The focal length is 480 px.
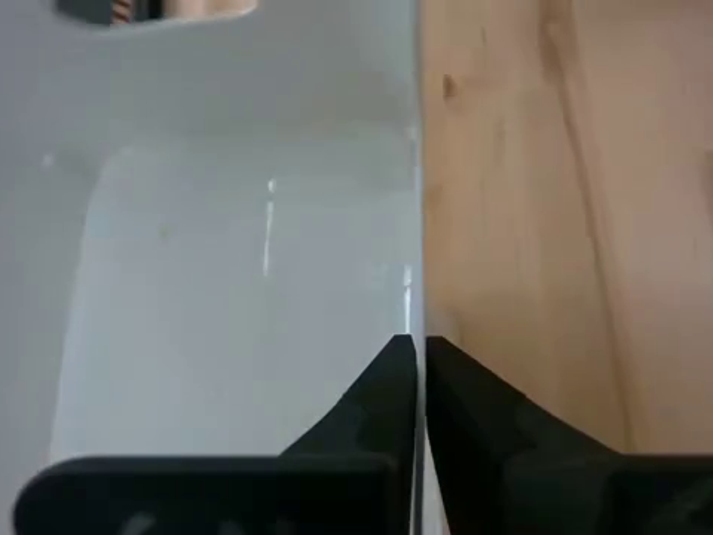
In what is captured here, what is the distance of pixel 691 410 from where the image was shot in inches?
9.81

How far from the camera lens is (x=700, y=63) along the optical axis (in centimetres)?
26.6

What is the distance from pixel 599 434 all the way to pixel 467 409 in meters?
0.24

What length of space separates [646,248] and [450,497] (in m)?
0.25

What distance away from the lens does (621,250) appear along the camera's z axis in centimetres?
27.4

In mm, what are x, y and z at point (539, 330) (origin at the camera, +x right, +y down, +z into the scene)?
(113, 39, 290)

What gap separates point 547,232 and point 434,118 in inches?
4.52

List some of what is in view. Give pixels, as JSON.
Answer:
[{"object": "thin white wall", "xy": [416, 179]}]

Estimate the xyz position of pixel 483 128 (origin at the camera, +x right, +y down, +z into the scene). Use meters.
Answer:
(0.086, -0.094, 0.323)

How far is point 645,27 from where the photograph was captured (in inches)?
11.09

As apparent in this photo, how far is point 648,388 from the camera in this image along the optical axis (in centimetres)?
26.0

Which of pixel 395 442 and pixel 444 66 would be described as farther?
pixel 444 66

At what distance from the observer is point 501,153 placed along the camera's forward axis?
0.32 meters

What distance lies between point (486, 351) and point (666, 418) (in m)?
0.10

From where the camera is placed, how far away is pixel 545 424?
0.212 feet

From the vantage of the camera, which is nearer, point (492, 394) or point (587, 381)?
point (492, 394)

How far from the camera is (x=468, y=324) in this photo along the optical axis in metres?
0.31

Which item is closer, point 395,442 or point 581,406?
point 395,442
